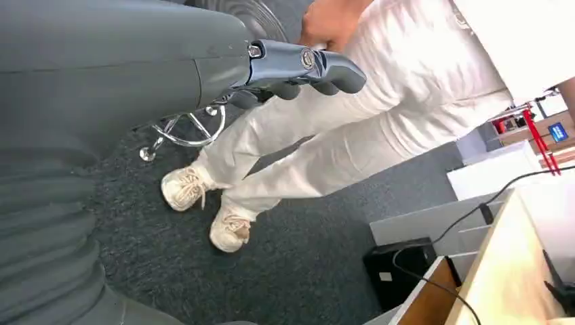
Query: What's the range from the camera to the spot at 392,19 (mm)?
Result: Roughly 422 millimeters.
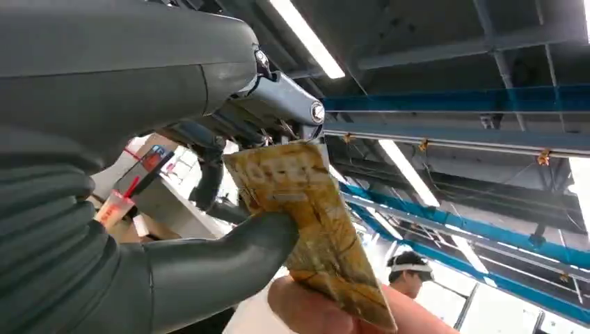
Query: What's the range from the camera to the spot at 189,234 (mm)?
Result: Roughly 960 millimeters.
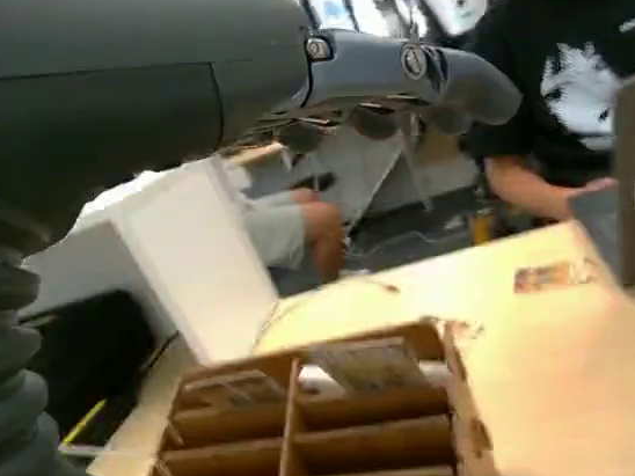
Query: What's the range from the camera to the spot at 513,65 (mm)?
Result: Roughly 747 millimeters.
